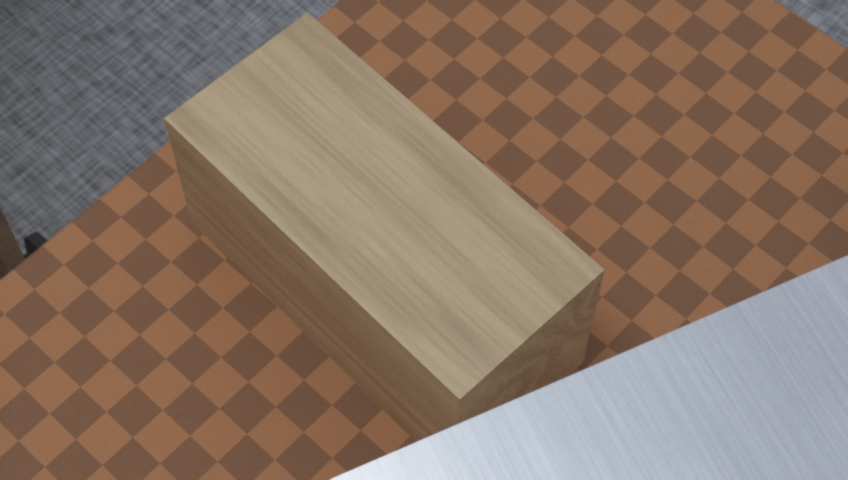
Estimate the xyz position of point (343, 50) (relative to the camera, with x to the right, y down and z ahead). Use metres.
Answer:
(-0.025, -0.059, 0.466)

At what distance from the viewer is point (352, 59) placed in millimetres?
465

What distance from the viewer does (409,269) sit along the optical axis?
1.406 ft

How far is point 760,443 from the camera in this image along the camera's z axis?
25.4 centimetres

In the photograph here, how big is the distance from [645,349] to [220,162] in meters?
0.21

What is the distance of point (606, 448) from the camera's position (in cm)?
25.3

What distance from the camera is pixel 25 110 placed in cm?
167.3

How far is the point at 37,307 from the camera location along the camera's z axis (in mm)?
492

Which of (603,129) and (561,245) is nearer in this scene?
(561,245)

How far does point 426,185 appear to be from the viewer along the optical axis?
0.44 m

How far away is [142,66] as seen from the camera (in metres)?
1.70

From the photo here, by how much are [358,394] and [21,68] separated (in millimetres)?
1321

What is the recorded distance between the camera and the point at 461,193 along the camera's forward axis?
44.1cm

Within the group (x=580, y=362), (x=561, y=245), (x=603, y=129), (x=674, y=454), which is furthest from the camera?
(x=603, y=129)

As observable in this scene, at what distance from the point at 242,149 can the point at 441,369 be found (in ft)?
0.30

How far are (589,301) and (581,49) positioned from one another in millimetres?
136

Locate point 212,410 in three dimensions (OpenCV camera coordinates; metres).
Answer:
(-0.067, 0.054, 0.475)

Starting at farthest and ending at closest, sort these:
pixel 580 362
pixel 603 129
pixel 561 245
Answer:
pixel 603 129
pixel 580 362
pixel 561 245

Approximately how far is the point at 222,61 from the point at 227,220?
126.1cm

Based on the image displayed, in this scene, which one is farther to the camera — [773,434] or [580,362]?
[580,362]

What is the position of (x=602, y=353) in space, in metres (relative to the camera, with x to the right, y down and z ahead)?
(0.058, 0.037, 0.485)

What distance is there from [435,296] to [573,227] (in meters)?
0.10
